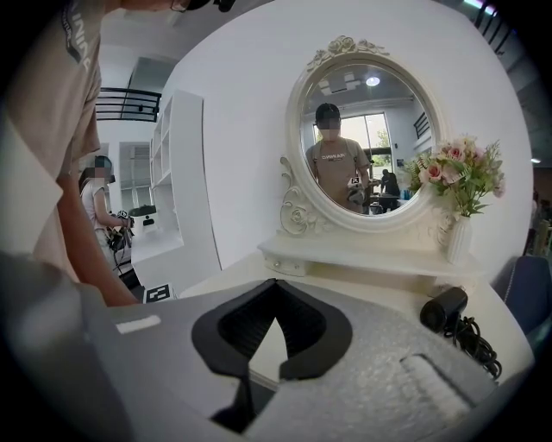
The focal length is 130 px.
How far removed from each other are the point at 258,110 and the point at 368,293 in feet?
2.628

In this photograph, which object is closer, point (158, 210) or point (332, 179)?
point (332, 179)

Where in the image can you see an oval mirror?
(366, 142)

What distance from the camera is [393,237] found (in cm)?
31.2

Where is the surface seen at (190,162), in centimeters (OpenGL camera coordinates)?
(-59.1, 37.7, -76.2)

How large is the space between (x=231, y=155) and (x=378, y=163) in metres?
0.669

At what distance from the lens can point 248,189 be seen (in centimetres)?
62.7

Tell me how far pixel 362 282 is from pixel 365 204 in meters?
0.243

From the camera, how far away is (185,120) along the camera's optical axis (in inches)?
26.42

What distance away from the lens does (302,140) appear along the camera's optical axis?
0.421 m

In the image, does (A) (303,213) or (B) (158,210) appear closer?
(A) (303,213)

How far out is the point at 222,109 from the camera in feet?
2.053

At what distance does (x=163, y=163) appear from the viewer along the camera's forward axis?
0.793 meters

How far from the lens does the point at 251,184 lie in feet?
2.005

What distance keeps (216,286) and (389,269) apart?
51.1cm

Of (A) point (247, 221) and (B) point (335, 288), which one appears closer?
(B) point (335, 288)

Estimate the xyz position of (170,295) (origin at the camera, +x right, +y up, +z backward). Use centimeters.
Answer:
(-20.3, -14.9, -18.7)

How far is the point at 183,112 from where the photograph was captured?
2.117 ft
